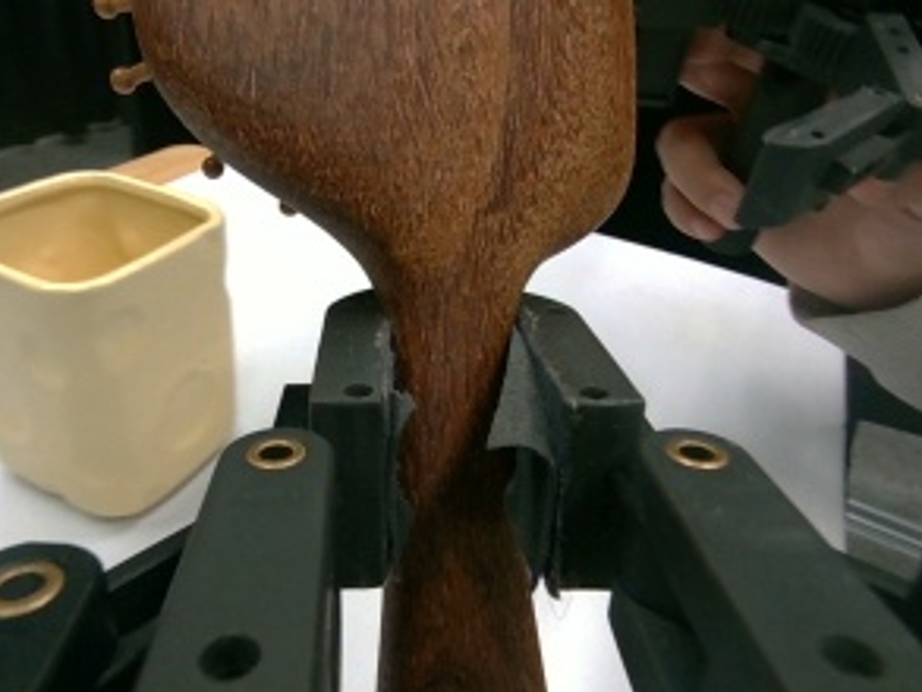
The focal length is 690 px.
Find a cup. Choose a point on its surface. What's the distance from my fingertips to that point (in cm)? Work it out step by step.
Where the fingertips would meet: pixel (430, 348), depth ~ 10.8 cm
Cup: pixel (73, 259), depth ~ 28.5 cm
Ahead = object depth - fingertip depth = 28.5 - 10.8 = 17.7 cm
Right of the fingertips ~ -14.1 cm
Down from the fingertips ~ -4.5 cm
Straight-line distance = sqrt(ahead**2 + right**2 + down**2) = sqrt(17.7**2 + (-14.1)**2 + (-4.5)**2) = 23.1 cm
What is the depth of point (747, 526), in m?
0.064
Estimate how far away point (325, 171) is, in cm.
9.5
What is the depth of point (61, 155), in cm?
221.7
